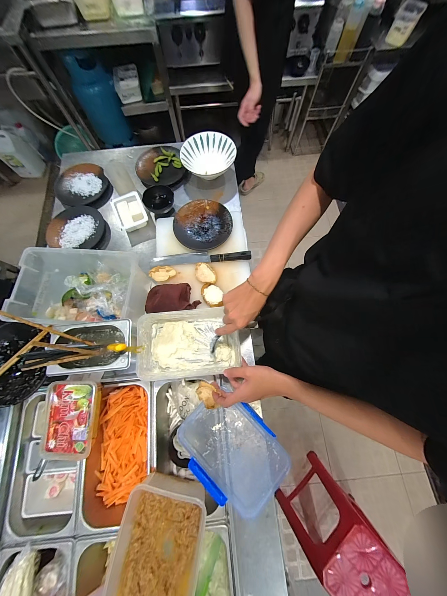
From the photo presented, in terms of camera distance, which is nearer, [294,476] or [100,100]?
[294,476]

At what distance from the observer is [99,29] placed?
101.1 centimetres

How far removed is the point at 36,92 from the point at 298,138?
1829 millimetres

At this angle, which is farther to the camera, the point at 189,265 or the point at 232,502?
the point at 189,265

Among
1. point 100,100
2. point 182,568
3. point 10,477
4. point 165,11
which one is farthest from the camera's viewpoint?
point 100,100

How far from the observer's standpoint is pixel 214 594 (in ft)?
1.697

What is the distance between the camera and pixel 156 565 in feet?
1.386

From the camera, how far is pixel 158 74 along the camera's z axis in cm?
125.1

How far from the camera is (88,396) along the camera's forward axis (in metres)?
0.488

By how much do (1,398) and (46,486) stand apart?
293 millimetres

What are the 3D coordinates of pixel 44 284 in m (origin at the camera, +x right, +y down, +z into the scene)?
(-0.526, -0.039, 0.584)

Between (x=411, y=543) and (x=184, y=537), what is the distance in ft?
4.552

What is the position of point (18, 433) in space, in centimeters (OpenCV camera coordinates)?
(-54.7, 36.1, 52.9)

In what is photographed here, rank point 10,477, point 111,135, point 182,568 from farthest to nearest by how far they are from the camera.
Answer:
point 111,135, point 10,477, point 182,568

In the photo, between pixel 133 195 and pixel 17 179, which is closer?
pixel 133 195

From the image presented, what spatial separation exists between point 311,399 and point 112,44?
1.870 metres

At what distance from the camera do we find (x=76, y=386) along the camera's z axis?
494 millimetres

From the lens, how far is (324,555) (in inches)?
29.20

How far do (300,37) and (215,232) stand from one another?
57.74 inches

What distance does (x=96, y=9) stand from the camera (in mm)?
959

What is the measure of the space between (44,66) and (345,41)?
1707mm

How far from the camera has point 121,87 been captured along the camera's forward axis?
4.265 ft

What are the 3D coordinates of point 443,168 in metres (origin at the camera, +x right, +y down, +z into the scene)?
(0.349, -0.205, 0.315)
